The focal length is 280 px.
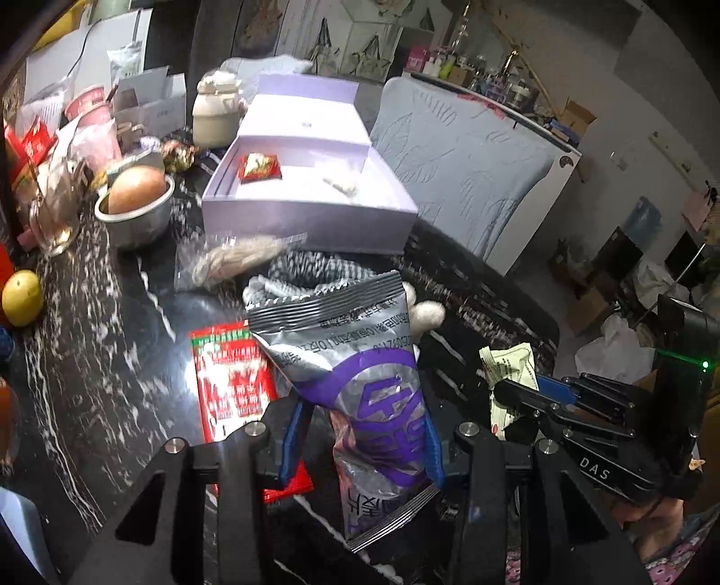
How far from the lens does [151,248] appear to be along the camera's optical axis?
232mm

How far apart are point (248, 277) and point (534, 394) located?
24.8 centimetres

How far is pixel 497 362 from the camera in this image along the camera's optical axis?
170 millimetres

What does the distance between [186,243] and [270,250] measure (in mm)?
76

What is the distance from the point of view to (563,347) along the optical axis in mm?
1425

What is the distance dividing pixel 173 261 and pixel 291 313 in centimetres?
22.5

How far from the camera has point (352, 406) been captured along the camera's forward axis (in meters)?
0.079

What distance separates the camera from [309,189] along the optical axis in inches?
14.45

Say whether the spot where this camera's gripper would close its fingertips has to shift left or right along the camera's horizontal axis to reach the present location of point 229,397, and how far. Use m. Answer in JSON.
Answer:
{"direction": "left", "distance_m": 0.083}

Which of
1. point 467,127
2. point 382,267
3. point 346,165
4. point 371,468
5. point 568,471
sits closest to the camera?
point 568,471

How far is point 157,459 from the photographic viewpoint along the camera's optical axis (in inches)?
2.21

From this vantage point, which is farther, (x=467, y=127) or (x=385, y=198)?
(x=467, y=127)

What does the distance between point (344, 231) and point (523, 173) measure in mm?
463

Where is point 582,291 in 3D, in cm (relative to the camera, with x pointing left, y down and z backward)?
(-195.6, -11.0, -182.9)

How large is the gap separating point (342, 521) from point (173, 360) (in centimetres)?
16.3

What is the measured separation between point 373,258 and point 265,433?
24.7 centimetres

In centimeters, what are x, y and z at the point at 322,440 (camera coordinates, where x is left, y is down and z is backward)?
(2.4, 9.0, -16.5)

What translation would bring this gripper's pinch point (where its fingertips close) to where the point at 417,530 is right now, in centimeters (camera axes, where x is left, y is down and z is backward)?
(-3.9, 11.4, -0.3)

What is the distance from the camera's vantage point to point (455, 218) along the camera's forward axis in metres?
0.572

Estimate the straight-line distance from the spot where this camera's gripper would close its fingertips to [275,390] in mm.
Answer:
77

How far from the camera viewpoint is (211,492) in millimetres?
122

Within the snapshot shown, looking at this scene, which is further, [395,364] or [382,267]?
[382,267]

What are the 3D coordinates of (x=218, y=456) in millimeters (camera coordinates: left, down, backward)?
(43, 47, -68)

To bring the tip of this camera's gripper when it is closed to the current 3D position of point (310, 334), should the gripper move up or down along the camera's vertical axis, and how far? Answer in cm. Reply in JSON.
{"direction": "up", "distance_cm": 2.5}

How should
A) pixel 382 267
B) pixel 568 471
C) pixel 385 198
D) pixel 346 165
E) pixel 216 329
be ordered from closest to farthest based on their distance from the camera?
pixel 568 471, pixel 216 329, pixel 382 267, pixel 385 198, pixel 346 165

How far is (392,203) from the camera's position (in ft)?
1.086
